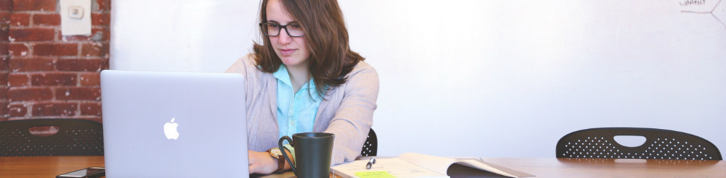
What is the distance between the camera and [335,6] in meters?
1.50

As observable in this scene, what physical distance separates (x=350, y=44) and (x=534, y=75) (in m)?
0.90

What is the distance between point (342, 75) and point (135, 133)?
816 mm

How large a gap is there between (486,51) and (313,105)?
44.6 inches

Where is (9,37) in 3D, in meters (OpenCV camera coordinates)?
(-1.55, -0.22, 2.11)

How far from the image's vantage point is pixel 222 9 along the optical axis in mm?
2289

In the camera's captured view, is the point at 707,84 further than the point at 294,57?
Yes

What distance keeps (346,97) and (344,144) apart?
31 centimetres

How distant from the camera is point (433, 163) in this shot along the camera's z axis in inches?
40.9

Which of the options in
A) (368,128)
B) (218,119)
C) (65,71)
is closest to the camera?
(218,119)

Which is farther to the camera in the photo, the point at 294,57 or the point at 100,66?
the point at 100,66

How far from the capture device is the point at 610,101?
7.65 feet

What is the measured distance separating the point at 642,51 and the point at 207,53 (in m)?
2.07

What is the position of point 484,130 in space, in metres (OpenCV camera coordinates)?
(0.60, 0.20, 2.37)

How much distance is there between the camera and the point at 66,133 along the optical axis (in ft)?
4.62

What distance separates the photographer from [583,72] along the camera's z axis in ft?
7.62

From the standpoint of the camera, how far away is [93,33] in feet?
7.20

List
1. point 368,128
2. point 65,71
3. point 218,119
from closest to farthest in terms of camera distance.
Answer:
point 218,119 → point 368,128 → point 65,71

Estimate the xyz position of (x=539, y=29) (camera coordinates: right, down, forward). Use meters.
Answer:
(0.84, -0.28, 2.30)

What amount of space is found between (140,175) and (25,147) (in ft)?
2.70

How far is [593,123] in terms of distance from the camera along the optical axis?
234cm

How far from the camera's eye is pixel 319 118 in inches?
58.6

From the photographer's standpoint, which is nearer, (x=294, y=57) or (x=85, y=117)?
(x=294, y=57)
